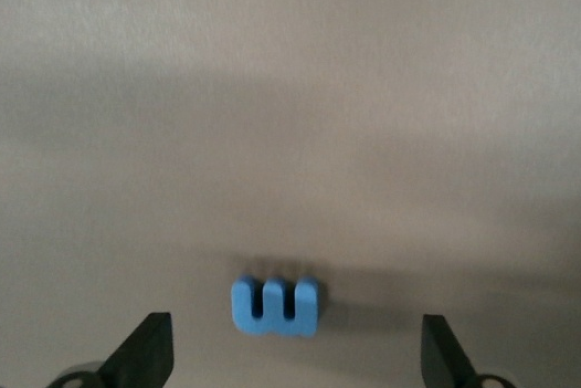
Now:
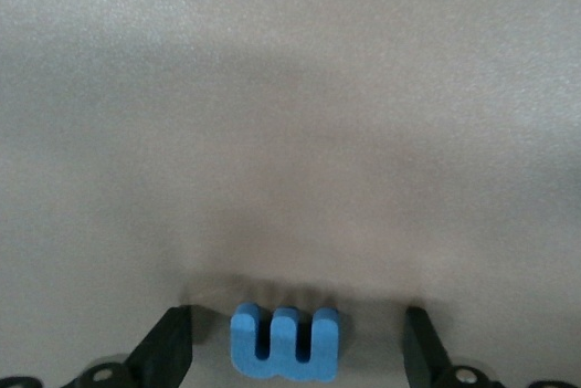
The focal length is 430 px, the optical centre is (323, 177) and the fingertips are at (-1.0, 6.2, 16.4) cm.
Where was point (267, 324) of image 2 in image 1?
[261, 292]
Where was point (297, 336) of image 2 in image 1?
[286, 300]
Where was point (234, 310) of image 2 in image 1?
[234, 281]
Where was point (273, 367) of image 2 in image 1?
[267, 325]
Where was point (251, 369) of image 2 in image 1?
[249, 327]
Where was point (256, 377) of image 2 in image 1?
[253, 333]
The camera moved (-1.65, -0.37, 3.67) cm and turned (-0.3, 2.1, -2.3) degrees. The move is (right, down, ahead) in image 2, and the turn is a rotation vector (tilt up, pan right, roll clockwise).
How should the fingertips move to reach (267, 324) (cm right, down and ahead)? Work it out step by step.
In image 1: (261, 292)
Lens distortion: small
With the camera's turn undone = (261, 292) rotated by (0.3, -2.1, 2.3) degrees = (240, 287)
Disparity in y = 287 - 324 = -37 px
Pixels from centre = 287 - 177 = 110 px
Depth = (focal length · move down - pixels from centre · move ahead) / disparity = (430 · (-0.37) - 110 · 3.67) / (-37) = (-159.1 - 403.7) / (-37) = -562.8 / (-37) = 15.2 cm
Right of the camera = (x - centre x) · depth / focal length = (267 - 323) · 15.2 / 430 = -2.0 cm
Down from the camera = (y - centre y) · depth / focal length = (324 - 177) · 15.2 / 430 = 5.2 cm
From the fingertips = (right, down, depth) - fingertips = (-2.0, 5.2, 15.2) - (-1.0, 6.2, 16.4) = (-1.0, -1.0, -1.2) cm
Between the fingers? maybe
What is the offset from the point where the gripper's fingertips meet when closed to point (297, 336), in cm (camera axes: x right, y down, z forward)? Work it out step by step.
In image 1: (286, 300)
Lens distortion: small
With the camera's turn undone = (286, 300) rotated by (0.3, -2.1, 2.3) degrees = (265, 296)
Disparity in y = 296 - 336 = -40 px
Pixels from centre = 296 - 177 = 119 px
Depth = (focal length · move down - pixels from centre · move ahead) / disparity = (430 · (-0.37) - 119 · 3.67) / (-40) = (-159.1 - 436.73) / (-40) = -595.83 / (-40) = 14.9 cm
Right of the camera = (x - centre x) · depth / focal length = (297 - 323) · 14.9 / 430 = -0.9 cm
Down from the camera = (y - centre y) · depth / focal length = (336 - 177) · 14.9 / 430 = 5.5 cm
From the fingertips = (right, down, depth) - fingertips = (-0.9, 5.5, 14.9) - (-1.0, 6.2, 16.4) = (0.1, -0.7, -1.5) cm
Between the fingers? yes
